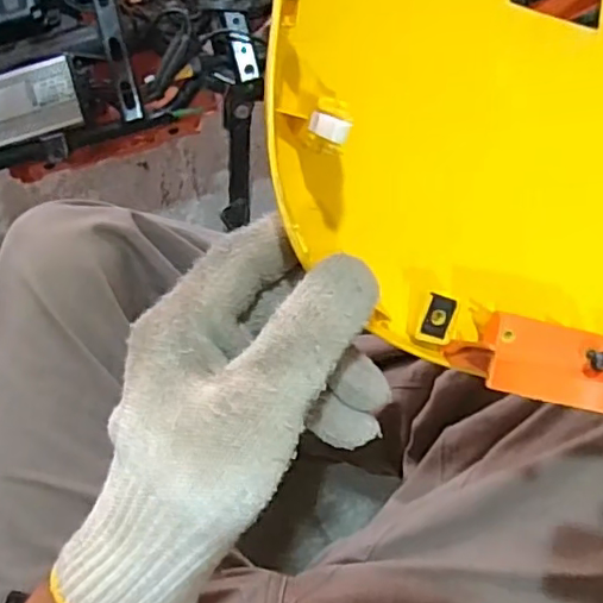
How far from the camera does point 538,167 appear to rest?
33.0 centimetres

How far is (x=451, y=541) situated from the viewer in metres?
0.438

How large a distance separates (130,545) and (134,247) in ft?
0.915

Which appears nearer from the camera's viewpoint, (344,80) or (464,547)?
(344,80)

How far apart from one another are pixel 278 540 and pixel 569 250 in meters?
0.601

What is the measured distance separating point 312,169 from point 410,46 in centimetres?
8.2

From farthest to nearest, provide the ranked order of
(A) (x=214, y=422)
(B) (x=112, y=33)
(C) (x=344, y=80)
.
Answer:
(B) (x=112, y=33) → (C) (x=344, y=80) → (A) (x=214, y=422)

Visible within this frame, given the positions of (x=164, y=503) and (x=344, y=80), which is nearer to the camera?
(x=164, y=503)

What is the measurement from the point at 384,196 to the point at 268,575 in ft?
0.881

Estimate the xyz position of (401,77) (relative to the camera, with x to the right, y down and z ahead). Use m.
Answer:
(0.042, -0.097, 0.300)

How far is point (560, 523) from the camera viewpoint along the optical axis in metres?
0.428

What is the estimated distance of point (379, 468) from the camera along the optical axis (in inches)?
22.42

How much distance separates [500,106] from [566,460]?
0.749ft

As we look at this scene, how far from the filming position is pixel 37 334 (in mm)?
421

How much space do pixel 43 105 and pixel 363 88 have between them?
0.471 m

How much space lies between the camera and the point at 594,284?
32.2 cm

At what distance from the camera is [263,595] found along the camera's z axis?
1.359 feet

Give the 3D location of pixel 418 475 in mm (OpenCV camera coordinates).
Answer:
(85, 129, 513)

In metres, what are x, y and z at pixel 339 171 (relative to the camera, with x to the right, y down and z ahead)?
(0.015, -0.052, 0.275)

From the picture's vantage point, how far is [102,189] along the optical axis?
0.881 m

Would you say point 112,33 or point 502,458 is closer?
point 502,458

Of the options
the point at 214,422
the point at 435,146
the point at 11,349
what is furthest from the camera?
the point at 11,349

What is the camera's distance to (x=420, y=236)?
29.9cm
